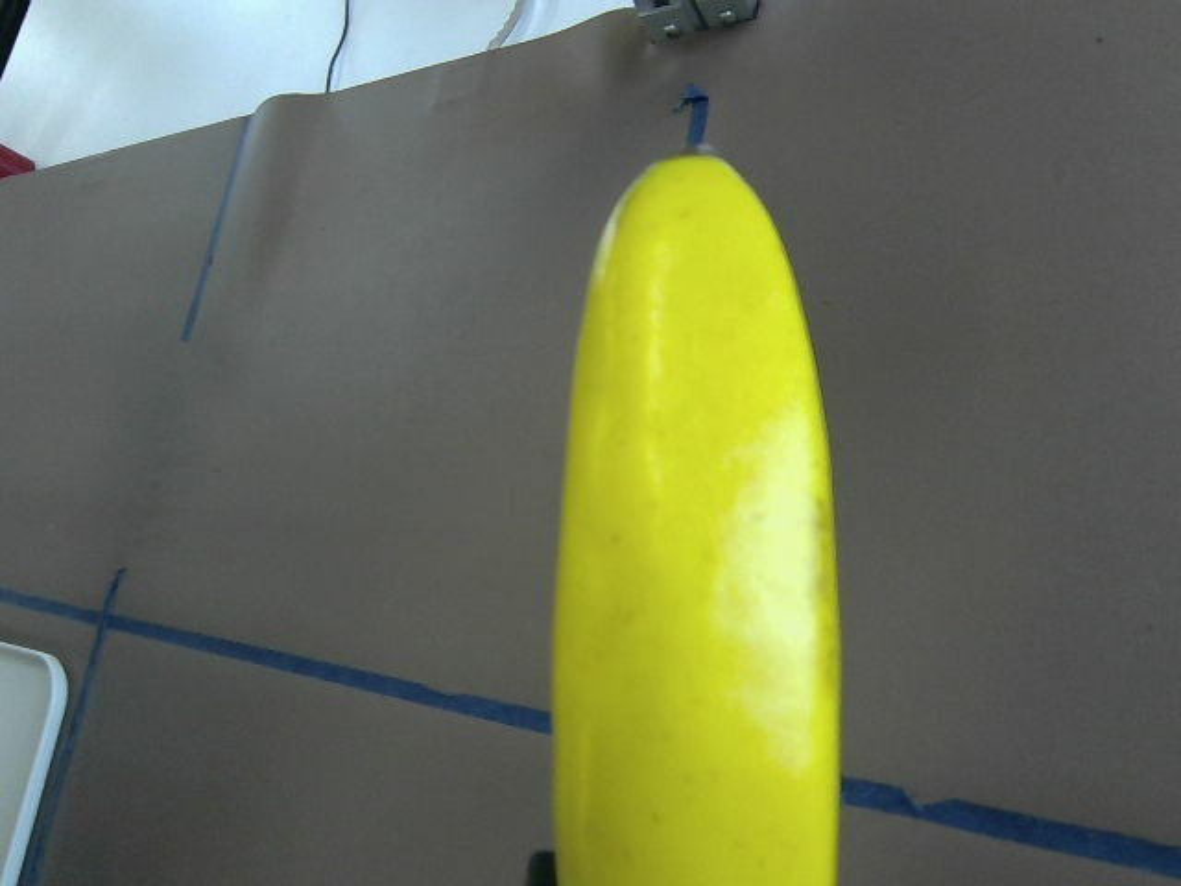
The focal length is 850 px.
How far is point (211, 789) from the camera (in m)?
0.492
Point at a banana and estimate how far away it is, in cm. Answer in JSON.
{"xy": [698, 632], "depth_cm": 9.4}
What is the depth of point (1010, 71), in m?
0.380
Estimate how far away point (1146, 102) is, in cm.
34.8
